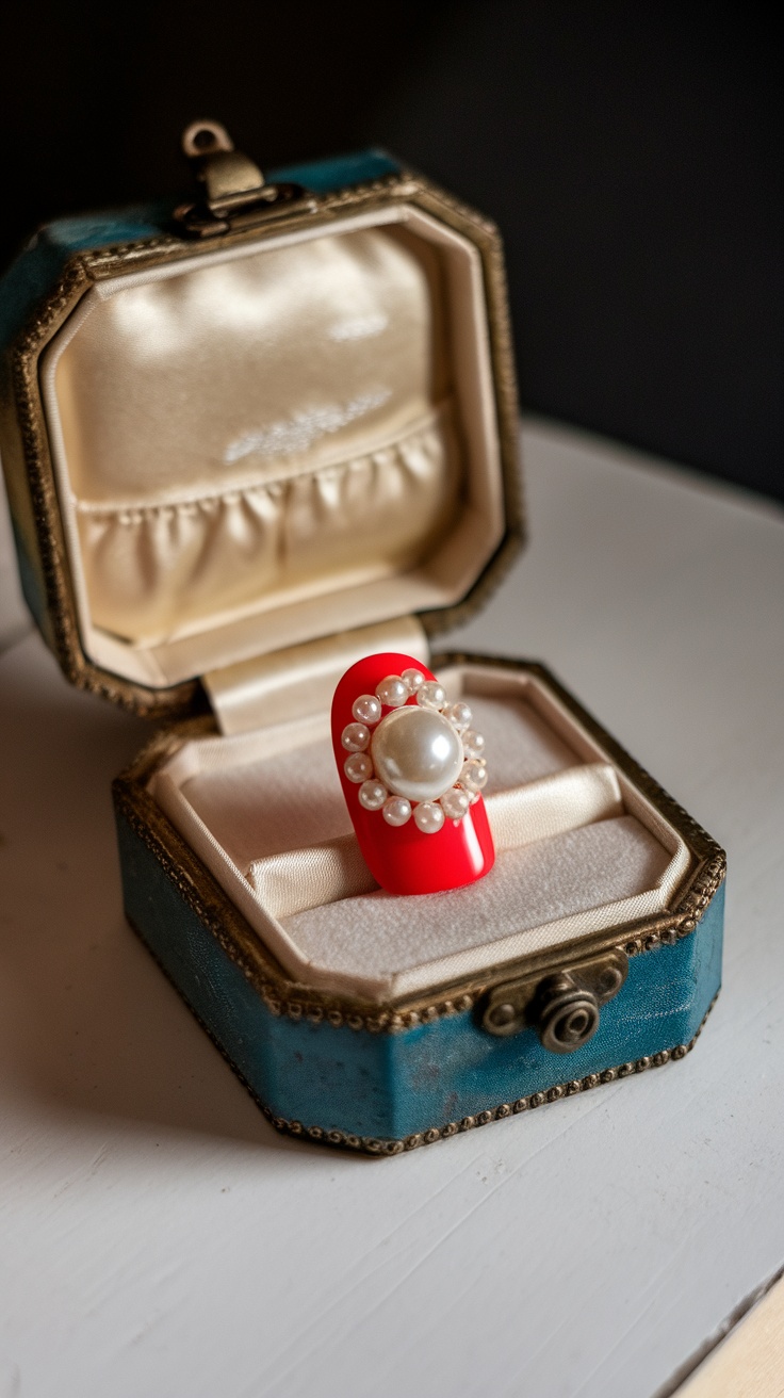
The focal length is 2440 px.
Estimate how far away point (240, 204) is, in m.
0.246
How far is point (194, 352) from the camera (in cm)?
25.5
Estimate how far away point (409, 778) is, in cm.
23.0
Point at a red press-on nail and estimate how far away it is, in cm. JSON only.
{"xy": [403, 841], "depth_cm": 23.2}
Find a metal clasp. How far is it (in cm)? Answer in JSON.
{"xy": [558, 1002], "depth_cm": 22.0}
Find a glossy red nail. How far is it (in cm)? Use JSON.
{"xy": [411, 776], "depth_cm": 22.9}
